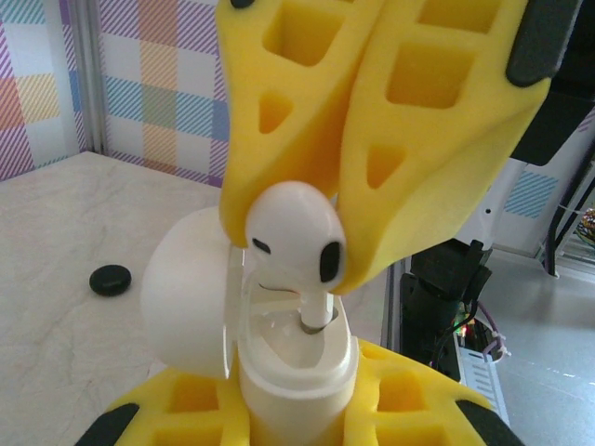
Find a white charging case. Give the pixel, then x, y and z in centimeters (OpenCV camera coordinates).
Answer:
(299, 376), at (0.1, 2.4, 5.8)

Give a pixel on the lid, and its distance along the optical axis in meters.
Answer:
(184, 291), 0.055 meters

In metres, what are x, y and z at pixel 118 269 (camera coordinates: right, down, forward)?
(-0.228, 0.060, 0.477)

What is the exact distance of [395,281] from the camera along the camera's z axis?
23.25 inches

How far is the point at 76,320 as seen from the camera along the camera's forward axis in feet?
1.38

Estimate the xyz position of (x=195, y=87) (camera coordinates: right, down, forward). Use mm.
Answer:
(-208, -294, 784)

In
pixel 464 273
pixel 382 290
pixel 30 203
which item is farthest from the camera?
pixel 30 203

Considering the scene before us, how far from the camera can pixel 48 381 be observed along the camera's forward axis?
0.35m

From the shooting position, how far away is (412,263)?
17.89 inches

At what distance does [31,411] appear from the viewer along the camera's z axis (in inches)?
12.82

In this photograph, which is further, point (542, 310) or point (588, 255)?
point (588, 255)

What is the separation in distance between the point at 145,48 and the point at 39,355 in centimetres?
65.0

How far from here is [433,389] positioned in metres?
0.06

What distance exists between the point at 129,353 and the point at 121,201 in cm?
36.0

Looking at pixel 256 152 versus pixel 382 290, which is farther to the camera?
pixel 382 290

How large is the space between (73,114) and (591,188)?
3.467 feet

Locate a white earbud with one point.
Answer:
(290, 233)

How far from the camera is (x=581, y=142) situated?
2.081ft

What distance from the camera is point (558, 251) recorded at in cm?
69.8

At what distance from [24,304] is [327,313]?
0.49m
